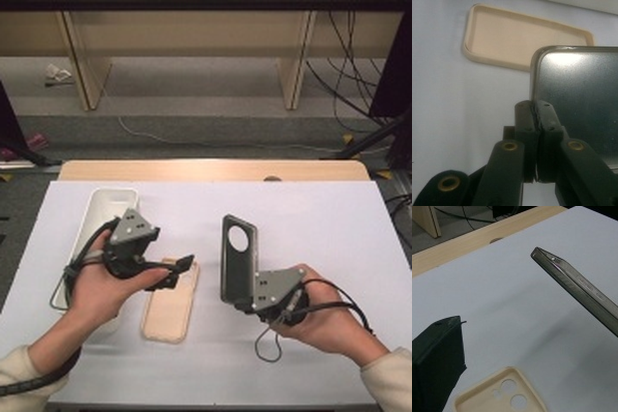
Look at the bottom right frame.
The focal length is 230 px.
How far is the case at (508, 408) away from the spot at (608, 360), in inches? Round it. 5 in
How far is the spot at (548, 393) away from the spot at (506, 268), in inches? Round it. 9 in
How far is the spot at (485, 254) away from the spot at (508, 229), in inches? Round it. 6 in
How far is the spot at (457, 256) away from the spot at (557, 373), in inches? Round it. 13 in
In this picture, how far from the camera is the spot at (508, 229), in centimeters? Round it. 54 cm
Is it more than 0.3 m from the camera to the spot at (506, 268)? yes
